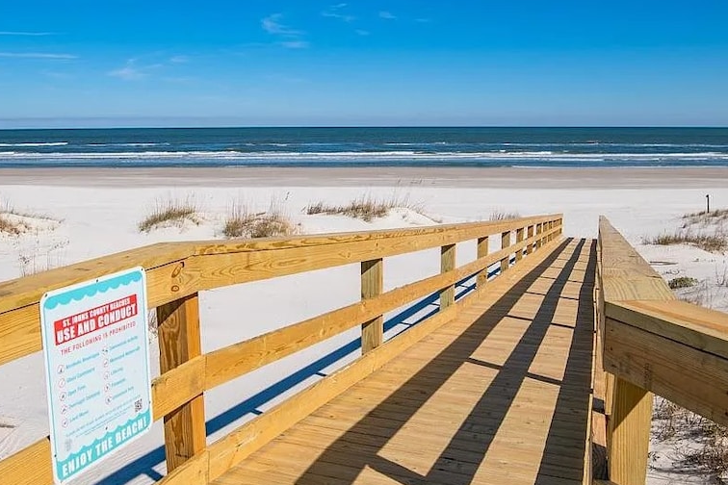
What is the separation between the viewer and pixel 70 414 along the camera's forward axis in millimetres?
2168

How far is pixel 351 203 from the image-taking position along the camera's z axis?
19290 millimetres

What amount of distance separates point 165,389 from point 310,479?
3.32ft

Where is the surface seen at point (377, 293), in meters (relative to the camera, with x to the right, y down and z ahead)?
(0.10, 0.36, 4.95)

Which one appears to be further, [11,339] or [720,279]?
[720,279]

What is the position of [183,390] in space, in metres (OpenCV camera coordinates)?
(-0.74, 0.60, 2.80)

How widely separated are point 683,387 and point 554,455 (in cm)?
230

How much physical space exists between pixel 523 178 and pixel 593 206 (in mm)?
11149

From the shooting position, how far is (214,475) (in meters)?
3.24

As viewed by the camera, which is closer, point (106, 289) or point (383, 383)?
point (106, 289)

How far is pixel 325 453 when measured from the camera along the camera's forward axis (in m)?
3.62

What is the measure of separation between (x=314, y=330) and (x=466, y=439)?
106 cm

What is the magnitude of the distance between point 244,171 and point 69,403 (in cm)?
3794

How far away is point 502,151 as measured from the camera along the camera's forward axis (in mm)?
61446

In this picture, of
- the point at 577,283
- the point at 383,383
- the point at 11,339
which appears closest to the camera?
the point at 11,339

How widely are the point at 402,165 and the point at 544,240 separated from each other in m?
30.5

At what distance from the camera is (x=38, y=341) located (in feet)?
6.71

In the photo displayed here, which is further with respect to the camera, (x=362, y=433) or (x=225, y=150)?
(x=225, y=150)

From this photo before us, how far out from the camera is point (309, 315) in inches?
344

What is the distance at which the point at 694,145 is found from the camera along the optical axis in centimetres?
7440

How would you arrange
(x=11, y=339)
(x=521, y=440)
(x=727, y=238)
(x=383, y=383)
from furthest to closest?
(x=727, y=238)
(x=383, y=383)
(x=521, y=440)
(x=11, y=339)

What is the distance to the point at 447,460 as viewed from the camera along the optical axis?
3573 mm

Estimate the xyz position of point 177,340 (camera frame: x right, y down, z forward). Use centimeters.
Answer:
(-77, 40, 283)
